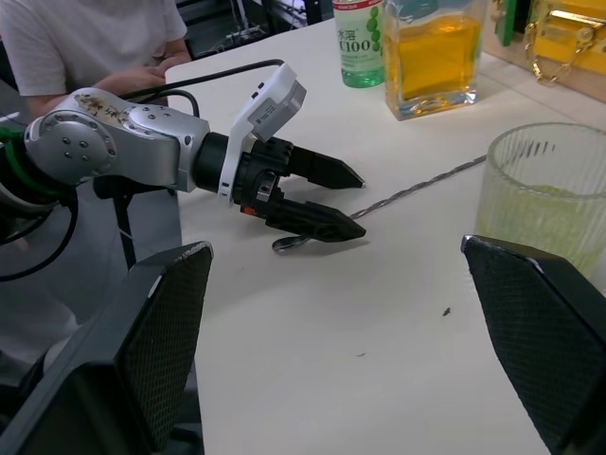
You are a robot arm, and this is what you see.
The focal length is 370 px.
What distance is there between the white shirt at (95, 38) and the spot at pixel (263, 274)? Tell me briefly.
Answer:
Roughly 0.901 meters in a straight line.
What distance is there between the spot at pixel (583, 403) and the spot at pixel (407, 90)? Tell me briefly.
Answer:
Roughly 0.379 meters in a straight line.
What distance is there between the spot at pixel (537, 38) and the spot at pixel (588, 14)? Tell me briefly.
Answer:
Roughly 0.058 meters in a straight line.
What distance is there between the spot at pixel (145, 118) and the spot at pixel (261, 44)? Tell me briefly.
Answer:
Roughly 0.507 meters in a straight line.
